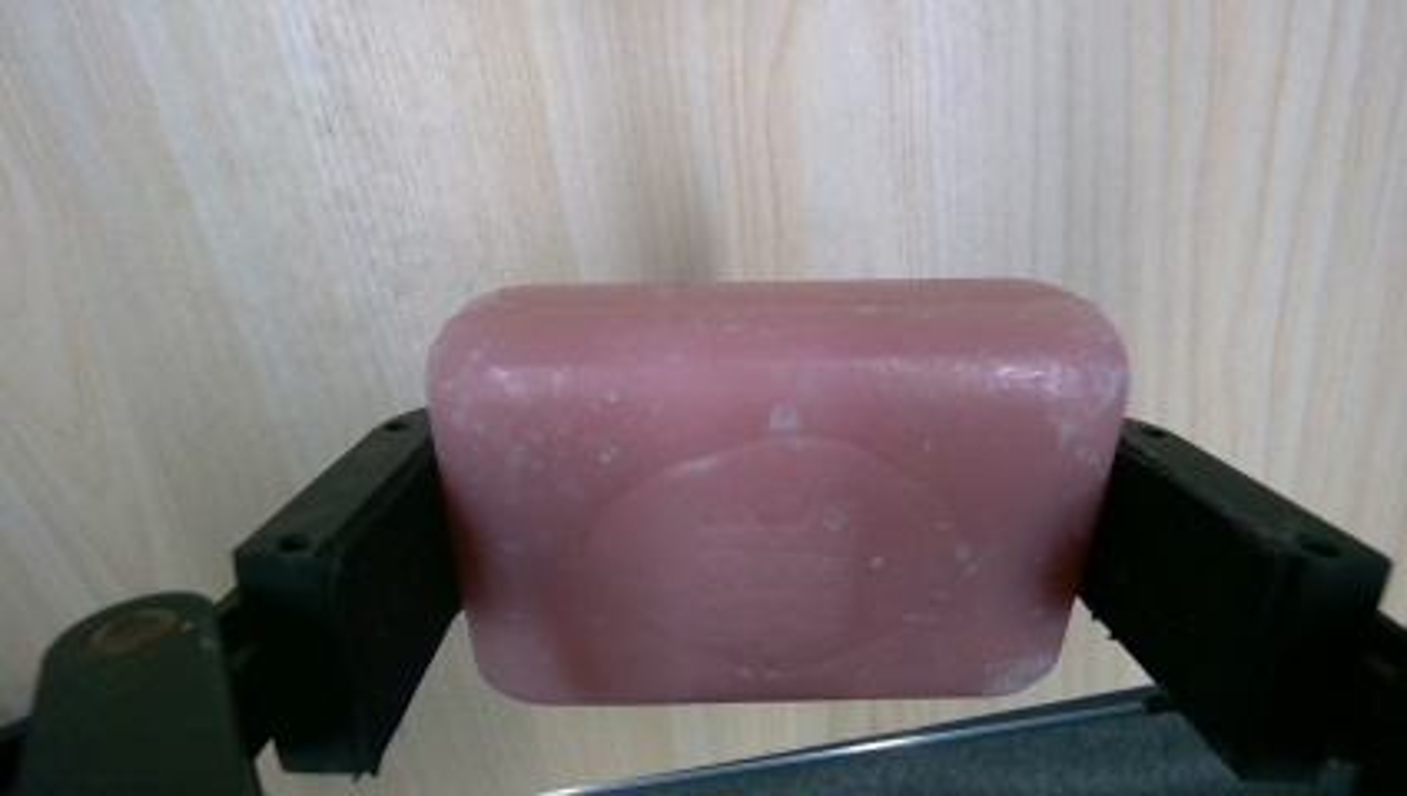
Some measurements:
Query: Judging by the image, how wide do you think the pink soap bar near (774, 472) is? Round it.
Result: 5 centimetres
